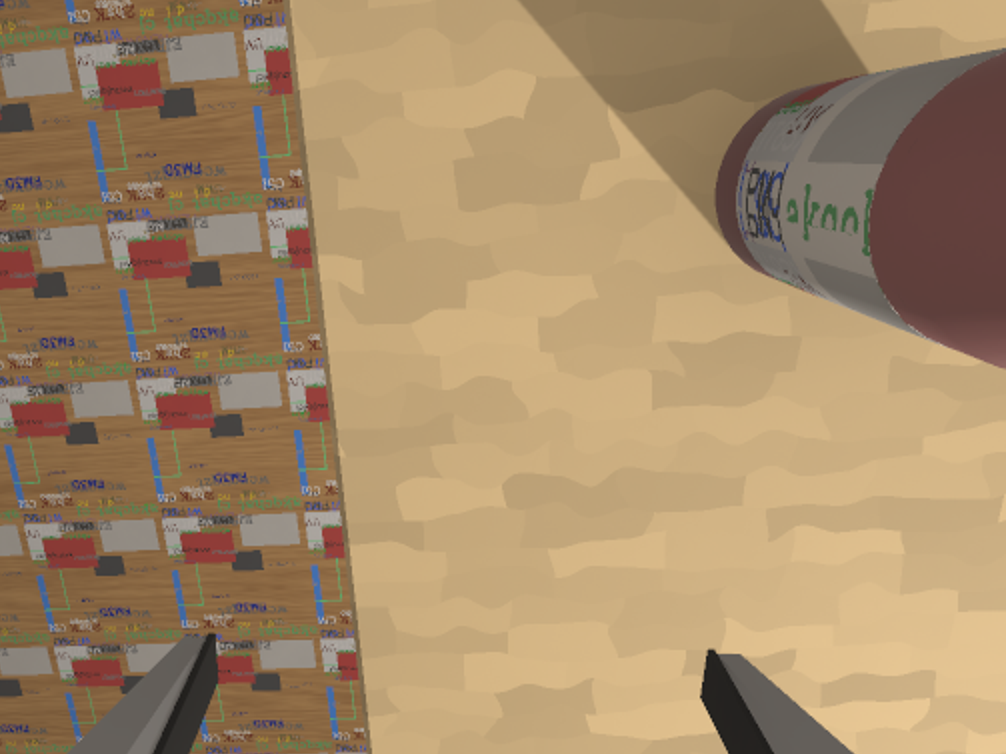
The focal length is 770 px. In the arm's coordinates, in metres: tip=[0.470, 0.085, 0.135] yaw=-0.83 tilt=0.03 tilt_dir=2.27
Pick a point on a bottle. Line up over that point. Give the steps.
Bottle: pixel (903, 199)
Where the gripper would land: (455, 423)
Offset right in the image ≈ 0.061 m
Offset up in the image ≈ 0.065 m
Image right, in the arm's axes = (cos(yaw), sin(yaw)) = (cos(-0.83), sin(-0.83)) = (0.675, -0.738)
Image up, in the arm's axes = (-sin(yaw), cos(yaw)) = (0.738, 0.675)
Move = offset right × image right + offset up × image up = 0.061 × (0.675, -0.738) + 0.065 × (0.738, 0.675) = (0.089, -0.001) m
Target = tip + move = (0.470, 0.085) + (0.089, -0.001) = (0.559, 0.084) m
Length of the move = √(0.089² + (-0.001)²) = 0.089 m
Already lined up (within 0.02 m)? 0.089 ≥ 0.02, so no
